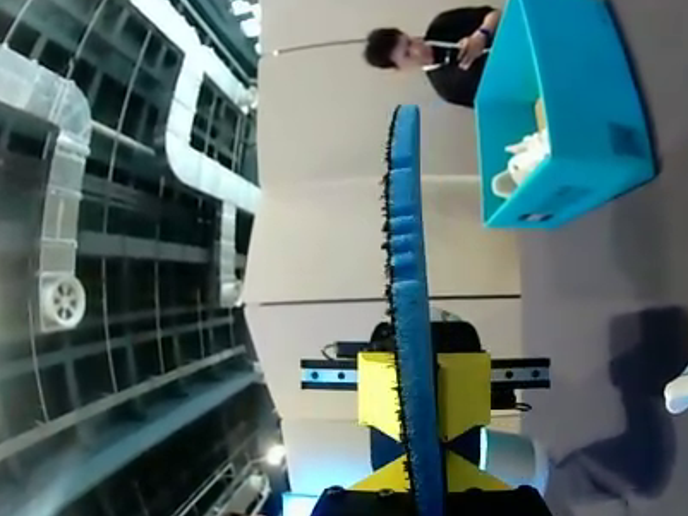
Q: Find the distance between the spot at pixel (x=321, y=43) and the camera.
A: The depth is 1.790 m.
Q: Find the distance between the spot at pixel (x=404, y=496) and the camera.
A: The depth is 0.074 m.
Q: Find the distance between the spot at pixel (x=529, y=108) and the camera.
A: The depth is 0.677 m.
Q: Find the distance between the spot at pixel (x=429, y=491) and the camera.
A: The depth is 0.067 m.
Q: Find the distance between the spot at pixel (x=640, y=120) and the camera.
A: The depth is 0.297 m.
Q: Find the distance between the spot at pixel (x=131, y=304) and the camera.
A: The depth is 5.212 m.
Q: What distance is the spot at pixel (x=627, y=48) from the camera at?
A: The depth is 0.309 m.
